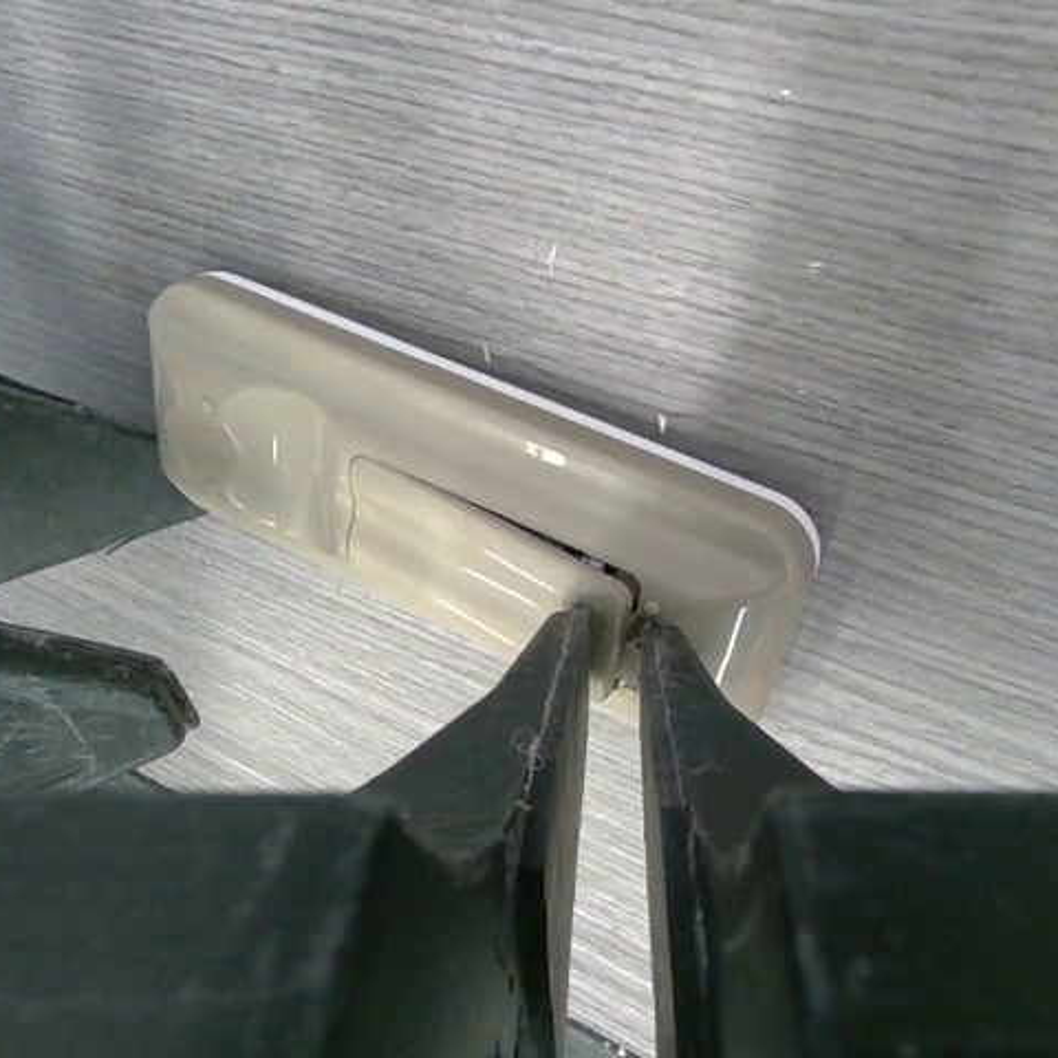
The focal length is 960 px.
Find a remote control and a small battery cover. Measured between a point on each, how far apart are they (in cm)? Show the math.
Remote control: at (417, 419), depth ≈ 16.0 cm
Small battery cover: at (455, 538), depth ≈ 16.1 cm
Gap across the image ≈ 2.1 cm
Depth gap = 16.1 - 16.0 = 0.1 cm
Total distance = sqrt(gap across the image^2 + depth gap^2) = sqrt(2.1^2 + 0.1^2) = 2.1 cm
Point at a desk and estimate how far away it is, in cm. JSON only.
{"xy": [1012, 265], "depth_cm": 12.6}
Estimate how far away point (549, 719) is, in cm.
9.9
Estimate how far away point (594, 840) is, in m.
0.214
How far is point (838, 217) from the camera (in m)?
0.133
